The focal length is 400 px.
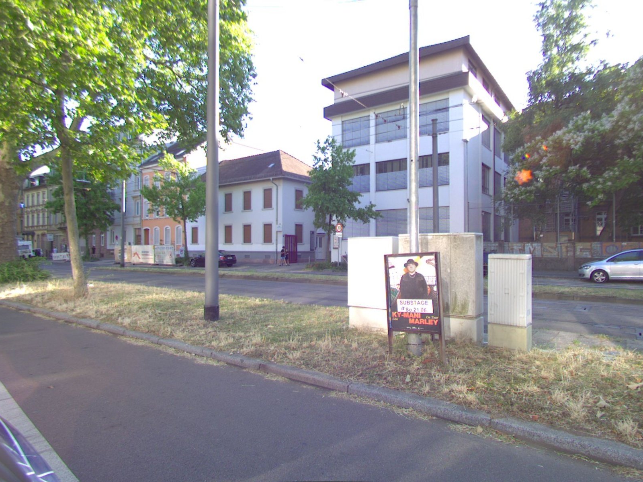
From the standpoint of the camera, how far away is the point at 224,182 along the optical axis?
4158cm

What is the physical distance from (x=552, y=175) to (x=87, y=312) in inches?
880

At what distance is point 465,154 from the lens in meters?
27.6

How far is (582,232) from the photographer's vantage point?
127ft

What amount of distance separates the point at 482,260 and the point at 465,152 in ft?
80.2

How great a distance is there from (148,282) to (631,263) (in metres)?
22.4

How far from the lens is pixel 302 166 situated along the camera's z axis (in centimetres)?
4420

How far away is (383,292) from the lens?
598cm

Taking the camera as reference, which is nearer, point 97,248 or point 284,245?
point 284,245

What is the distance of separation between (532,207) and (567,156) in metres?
3.54

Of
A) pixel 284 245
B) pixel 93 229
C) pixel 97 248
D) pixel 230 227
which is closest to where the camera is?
pixel 284 245

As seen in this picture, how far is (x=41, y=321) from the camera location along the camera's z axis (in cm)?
830

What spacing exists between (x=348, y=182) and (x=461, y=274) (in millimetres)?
23730

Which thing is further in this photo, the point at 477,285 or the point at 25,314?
the point at 25,314

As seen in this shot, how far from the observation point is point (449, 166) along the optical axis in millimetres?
27650

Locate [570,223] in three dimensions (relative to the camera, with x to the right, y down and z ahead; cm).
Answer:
(2489, -167, 3958)

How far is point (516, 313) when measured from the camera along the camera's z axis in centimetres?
936

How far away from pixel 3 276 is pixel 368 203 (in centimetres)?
2302

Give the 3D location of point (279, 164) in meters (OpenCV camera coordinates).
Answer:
(-4.16, -7.54, 40.37)

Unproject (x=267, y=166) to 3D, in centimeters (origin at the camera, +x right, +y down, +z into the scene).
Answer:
(-546, -747, 4123)

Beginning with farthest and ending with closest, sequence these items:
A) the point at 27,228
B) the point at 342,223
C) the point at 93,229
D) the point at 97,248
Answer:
the point at 27,228 > the point at 97,248 > the point at 93,229 > the point at 342,223

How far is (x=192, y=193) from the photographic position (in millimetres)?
37735
